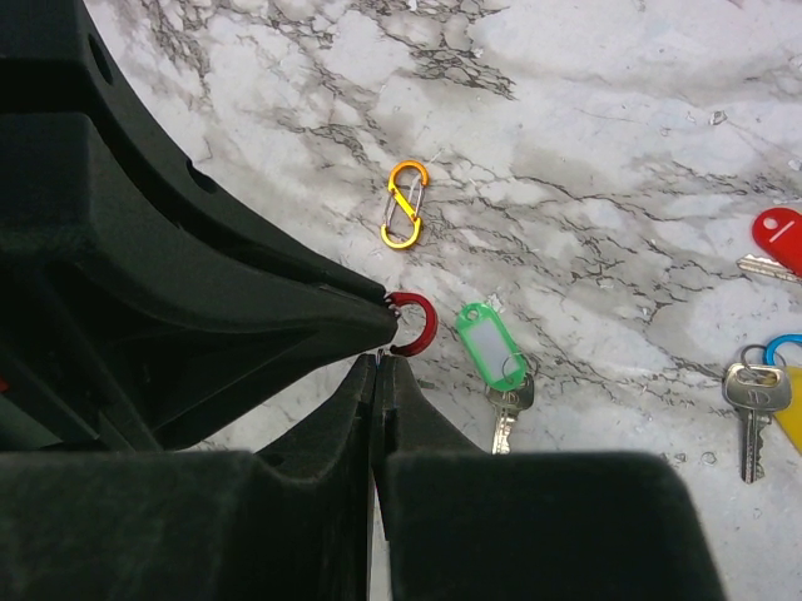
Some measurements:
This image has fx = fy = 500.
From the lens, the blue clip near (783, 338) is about 21.8 centimeters away.
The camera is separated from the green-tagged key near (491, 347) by 25.2 centimeters.
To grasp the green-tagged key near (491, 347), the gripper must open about 2.2 centimeters.
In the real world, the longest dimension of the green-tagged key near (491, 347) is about 4.9 centimeters.
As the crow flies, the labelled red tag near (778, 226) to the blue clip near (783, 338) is 5.3 centimeters.
